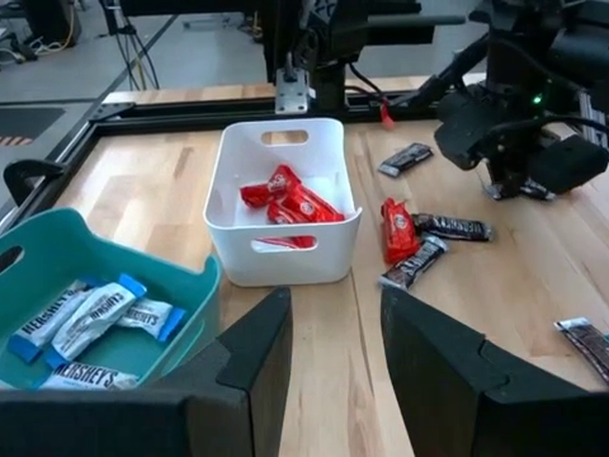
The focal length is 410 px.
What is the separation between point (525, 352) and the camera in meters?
0.33

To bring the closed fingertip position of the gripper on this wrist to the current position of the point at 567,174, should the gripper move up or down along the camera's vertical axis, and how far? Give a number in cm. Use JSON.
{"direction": "up", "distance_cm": 6.8}

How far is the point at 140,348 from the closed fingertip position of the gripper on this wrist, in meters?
0.28

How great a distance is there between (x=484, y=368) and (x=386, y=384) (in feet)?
0.90

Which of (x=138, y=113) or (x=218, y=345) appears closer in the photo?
(x=218, y=345)

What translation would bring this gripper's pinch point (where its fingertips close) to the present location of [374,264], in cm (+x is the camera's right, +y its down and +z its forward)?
(6.2, 1.6, 30.6)

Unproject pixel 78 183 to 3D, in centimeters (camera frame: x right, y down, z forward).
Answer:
(-30.4, -6.0, 54.5)

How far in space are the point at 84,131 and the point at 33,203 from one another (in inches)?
7.05

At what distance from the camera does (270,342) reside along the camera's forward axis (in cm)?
7.3

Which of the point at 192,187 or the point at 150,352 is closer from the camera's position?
the point at 150,352

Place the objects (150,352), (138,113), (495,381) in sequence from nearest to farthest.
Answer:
(495,381)
(150,352)
(138,113)

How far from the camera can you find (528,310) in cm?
36.5

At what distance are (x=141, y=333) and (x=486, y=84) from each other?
39.7 centimetres

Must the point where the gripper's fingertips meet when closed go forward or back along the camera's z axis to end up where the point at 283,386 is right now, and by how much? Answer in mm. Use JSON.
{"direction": "back", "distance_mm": 23}

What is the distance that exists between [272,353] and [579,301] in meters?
0.39

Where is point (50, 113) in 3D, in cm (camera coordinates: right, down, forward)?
(-171.2, -77.2, 273.1)

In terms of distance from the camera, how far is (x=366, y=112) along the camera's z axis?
64.3 centimetres

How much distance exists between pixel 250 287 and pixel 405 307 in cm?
31.6

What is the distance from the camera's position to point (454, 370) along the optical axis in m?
0.07

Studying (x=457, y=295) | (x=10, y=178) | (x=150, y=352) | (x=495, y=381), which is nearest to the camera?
(x=495, y=381)

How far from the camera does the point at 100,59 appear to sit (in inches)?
137.38

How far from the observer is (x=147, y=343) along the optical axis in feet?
1.13

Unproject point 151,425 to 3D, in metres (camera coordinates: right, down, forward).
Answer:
(-0.013, 0.017, 0.035)

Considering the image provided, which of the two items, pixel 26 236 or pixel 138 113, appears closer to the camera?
pixel 26 236

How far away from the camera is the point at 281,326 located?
81 millimetres

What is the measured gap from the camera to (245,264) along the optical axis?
1.214ft

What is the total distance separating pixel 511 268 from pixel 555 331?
0.08 meters
